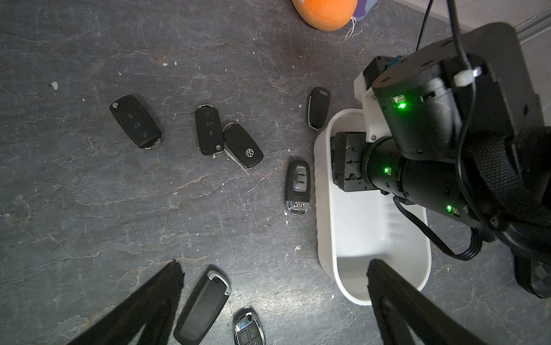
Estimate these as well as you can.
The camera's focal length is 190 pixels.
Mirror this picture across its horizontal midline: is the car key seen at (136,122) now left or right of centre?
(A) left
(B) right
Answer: A
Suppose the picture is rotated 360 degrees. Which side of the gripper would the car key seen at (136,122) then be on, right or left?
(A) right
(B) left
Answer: B
